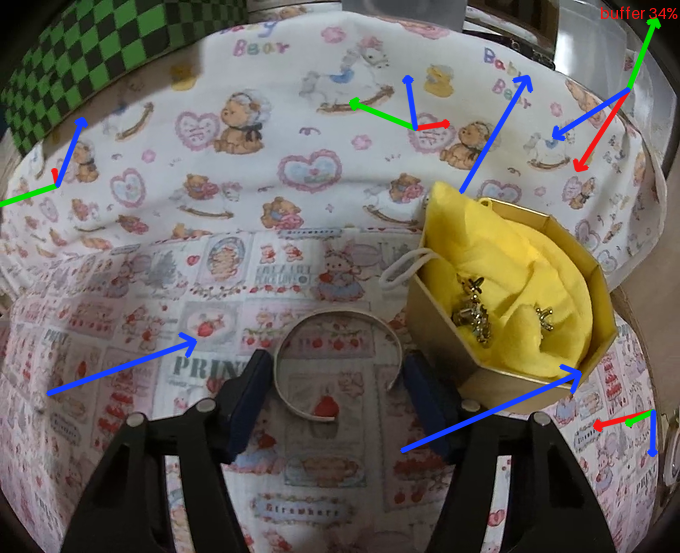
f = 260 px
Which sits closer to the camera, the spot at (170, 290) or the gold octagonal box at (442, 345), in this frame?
The gold octagonal box at (442, 345).
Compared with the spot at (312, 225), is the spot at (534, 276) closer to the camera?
Yes.
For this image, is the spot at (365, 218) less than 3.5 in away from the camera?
No.
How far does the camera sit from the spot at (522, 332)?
Around 2.9 in.
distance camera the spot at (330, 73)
Around 3.7 in.
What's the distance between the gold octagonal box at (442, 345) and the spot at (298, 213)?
Around 4.8 in.
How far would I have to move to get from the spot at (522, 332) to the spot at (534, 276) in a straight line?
Around 3.0 in.
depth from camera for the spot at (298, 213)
Around 6.7 in.
